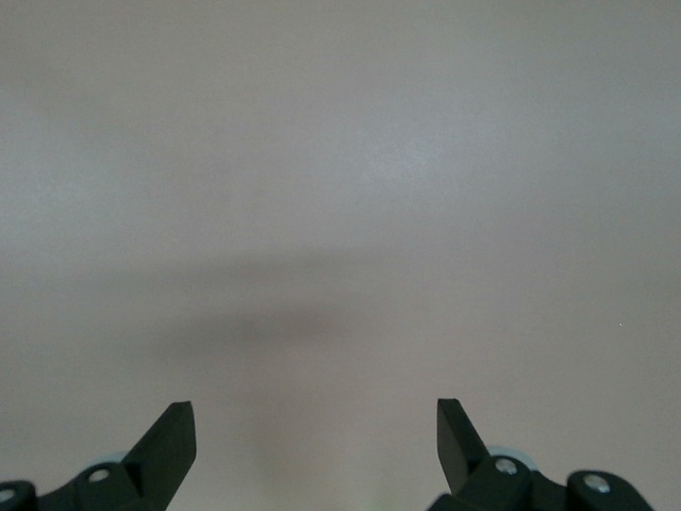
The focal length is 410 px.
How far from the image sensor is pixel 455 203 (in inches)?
23.48

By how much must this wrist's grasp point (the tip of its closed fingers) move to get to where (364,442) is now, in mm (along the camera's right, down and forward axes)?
(44, 232, 483)

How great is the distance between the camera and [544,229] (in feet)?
1.964

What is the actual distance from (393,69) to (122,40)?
38.2cm

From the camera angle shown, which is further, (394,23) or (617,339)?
(617,339)

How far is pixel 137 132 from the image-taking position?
590 mm

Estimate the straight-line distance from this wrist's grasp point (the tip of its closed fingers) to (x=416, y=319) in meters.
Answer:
0.473

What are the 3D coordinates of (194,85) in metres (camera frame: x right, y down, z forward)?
(-0.211, -0.243, 0.580)

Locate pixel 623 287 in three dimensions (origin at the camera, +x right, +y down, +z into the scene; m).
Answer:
(0.416, 0.046, 0.607)

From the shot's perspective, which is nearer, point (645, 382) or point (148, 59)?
point (148, 59)

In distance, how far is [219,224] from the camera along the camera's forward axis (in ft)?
1.988

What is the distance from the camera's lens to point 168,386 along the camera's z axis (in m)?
0.639

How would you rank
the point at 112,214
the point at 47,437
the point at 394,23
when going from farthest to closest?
the point at 47,437, the point at 112,214, the point at 394,23

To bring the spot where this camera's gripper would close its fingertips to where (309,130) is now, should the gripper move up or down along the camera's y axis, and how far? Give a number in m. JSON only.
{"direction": "up", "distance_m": 0.240}

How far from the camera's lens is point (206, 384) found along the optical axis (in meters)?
0.638

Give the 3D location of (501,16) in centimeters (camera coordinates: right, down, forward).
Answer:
(21.8, -33.1, 56.1)

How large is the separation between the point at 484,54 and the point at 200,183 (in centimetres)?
44.1

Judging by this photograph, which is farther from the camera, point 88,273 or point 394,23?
point 88,273

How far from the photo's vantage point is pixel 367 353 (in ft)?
2.060

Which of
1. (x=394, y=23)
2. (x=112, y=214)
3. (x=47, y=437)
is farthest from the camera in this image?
(x=47, y=437)

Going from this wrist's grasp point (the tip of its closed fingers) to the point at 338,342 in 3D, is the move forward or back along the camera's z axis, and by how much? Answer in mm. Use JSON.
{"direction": "forward", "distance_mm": 463}

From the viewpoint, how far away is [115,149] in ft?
1.948

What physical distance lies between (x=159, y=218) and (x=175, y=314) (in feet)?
0.479

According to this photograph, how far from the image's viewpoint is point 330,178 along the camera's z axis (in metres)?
0.595

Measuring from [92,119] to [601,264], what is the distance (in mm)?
773

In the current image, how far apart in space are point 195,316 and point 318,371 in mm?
205

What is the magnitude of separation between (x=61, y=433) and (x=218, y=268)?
0.376 m
